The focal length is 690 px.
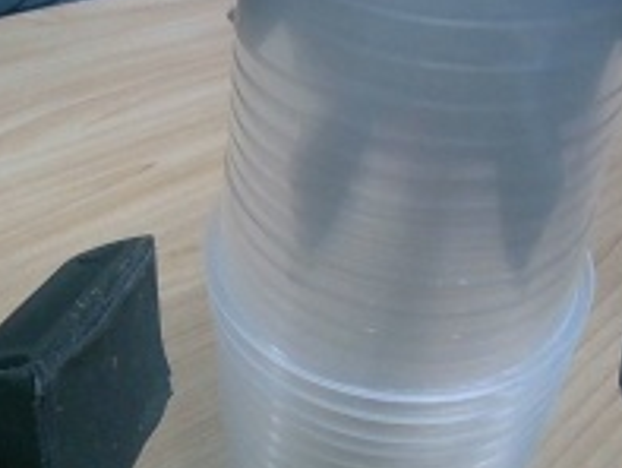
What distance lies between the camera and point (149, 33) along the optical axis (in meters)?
0.410

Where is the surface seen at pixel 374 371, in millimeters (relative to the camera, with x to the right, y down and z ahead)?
(10, 21, 102)

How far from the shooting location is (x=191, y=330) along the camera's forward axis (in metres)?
0.231

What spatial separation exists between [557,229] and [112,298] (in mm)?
61

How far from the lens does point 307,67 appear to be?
3.40 inches

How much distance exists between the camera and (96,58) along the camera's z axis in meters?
0.384

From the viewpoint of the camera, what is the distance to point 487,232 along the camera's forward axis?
9.1cm

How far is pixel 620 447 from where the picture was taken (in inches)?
7.86

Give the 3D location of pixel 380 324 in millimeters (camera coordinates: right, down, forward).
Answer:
(10, 13, 98)

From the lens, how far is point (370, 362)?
0.101 m

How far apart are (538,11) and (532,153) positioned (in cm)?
1.8

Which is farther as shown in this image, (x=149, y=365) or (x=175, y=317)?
(x=175, y=317)

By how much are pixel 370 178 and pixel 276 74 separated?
0.061 feet

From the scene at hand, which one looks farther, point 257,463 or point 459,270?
point 257,463

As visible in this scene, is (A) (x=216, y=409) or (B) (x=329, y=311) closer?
(B) (x=329, y=311)

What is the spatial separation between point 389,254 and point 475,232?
0.012m

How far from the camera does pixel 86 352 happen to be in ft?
0.246

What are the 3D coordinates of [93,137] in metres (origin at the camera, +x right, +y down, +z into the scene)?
(-0.101, -0.044, 0.321)

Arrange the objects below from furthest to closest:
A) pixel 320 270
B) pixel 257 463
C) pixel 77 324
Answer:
pixel 257 463
pixel 320 270
pixel 77 324

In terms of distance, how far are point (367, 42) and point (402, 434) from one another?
6.1 centimetres

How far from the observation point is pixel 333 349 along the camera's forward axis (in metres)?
0.103

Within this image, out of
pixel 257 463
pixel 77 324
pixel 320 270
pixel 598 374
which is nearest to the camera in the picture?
pixel 77 324
